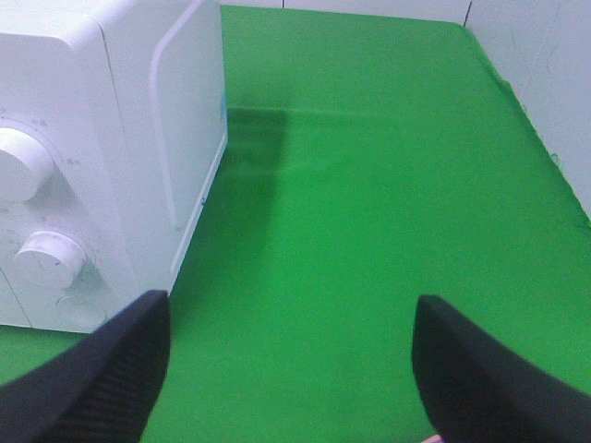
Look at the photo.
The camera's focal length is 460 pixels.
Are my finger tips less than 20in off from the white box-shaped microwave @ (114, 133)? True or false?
True.
